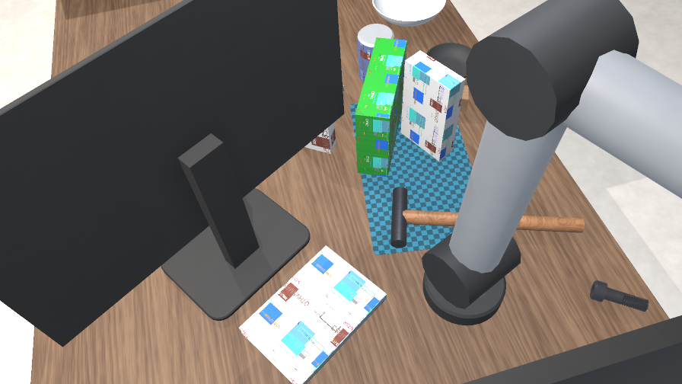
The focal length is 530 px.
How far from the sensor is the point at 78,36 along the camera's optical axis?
4.246 ft

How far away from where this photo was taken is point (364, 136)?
0.915 m

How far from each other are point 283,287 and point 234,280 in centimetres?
8.6

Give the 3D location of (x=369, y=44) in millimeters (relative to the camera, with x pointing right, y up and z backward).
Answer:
(56, 291, -1054)

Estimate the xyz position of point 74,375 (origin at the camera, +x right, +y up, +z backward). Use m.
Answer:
(-0.403, -0.277, -0.805)

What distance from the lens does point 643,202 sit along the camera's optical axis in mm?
1698

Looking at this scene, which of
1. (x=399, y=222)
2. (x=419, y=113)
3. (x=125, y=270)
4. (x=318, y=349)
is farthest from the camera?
(x=419, y=113)

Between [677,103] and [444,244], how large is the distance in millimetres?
389

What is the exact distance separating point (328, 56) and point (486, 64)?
1.301ft

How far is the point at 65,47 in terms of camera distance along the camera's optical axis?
127.2 centimetres

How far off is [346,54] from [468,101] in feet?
0.982

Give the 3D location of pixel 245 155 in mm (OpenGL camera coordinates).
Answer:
(-141, 54, -785)

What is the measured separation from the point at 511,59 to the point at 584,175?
1508 mm

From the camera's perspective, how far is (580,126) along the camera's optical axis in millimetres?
446

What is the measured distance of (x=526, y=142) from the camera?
49.7cm

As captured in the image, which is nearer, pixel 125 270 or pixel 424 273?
pixel 125 270

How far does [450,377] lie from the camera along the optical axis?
77.5cm

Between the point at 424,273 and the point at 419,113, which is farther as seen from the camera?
the point at 419,113

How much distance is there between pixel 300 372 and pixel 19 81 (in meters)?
2.036

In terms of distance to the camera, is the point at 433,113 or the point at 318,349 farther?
the point at 433,113

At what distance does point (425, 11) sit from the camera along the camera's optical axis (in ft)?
4.182

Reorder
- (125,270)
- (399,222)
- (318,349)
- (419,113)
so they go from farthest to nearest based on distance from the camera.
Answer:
(419,113)
(399,222)
(318,349)
(125,270)

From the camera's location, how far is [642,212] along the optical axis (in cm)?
167.5
